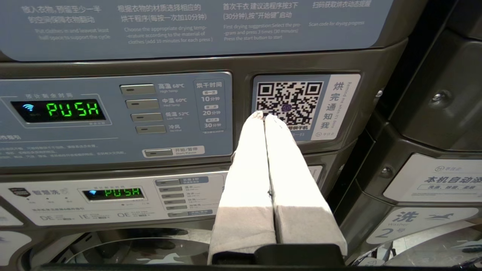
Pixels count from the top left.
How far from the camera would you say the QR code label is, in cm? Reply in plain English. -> Close to 23.3 cm.
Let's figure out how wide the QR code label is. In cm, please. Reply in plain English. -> My estimate is 9.7 cm.
